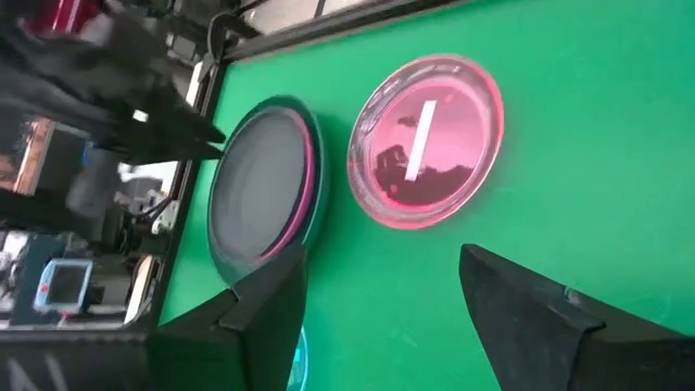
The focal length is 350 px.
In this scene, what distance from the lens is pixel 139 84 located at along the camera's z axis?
269 millimetres

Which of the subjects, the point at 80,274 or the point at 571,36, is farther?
the point at 80,274

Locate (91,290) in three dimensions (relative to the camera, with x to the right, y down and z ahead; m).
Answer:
(-1.741, 0.629, 2.356)

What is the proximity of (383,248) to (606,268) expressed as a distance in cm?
17.3

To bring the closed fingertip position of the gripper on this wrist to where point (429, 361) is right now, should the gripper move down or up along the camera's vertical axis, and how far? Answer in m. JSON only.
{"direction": "down", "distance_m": 0.112}

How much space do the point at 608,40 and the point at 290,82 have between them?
1.243 ft

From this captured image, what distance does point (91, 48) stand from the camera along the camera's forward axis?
234mm

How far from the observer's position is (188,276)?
0.598m

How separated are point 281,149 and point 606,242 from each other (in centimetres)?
33.7

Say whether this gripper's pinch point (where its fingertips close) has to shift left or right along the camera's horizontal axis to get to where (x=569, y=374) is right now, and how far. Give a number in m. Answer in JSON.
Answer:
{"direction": "right", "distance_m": 0.028}

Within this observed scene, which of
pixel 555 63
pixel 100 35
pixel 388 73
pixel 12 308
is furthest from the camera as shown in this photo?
pixel 12 308

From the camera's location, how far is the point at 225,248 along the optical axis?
0.447 meters

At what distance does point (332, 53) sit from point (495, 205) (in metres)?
0.295

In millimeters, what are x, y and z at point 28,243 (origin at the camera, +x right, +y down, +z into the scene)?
(-1858, 268, 2019)

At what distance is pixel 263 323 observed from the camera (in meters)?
0.067

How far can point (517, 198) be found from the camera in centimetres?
25.8

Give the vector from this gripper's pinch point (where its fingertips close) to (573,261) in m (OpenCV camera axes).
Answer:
(0.136, 0.023, 0.117)

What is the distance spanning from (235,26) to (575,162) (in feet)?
2.116

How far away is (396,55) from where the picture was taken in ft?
1.224

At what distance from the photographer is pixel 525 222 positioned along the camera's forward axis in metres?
0.251

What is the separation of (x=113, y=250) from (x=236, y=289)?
2.041 feet

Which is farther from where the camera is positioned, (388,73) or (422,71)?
(388,73)

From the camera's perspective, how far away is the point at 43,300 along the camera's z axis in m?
2.059

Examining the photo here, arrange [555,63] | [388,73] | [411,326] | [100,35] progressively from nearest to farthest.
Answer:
[100,35] < [555,63] < [411,326] < [388,73]

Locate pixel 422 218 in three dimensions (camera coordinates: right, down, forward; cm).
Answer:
(6.4, 1.8, 30.2)

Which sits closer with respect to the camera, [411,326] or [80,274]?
[411,326]

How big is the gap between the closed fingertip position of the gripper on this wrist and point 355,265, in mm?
249
